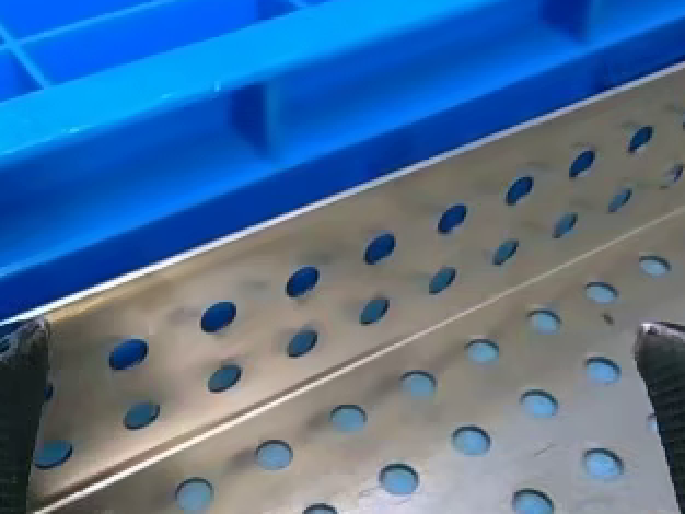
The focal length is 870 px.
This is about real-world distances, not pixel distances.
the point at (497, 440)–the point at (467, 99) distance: 5.8 centimetres
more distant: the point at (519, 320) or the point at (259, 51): The point at (519, 320)
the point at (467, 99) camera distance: 15.4 centimetres
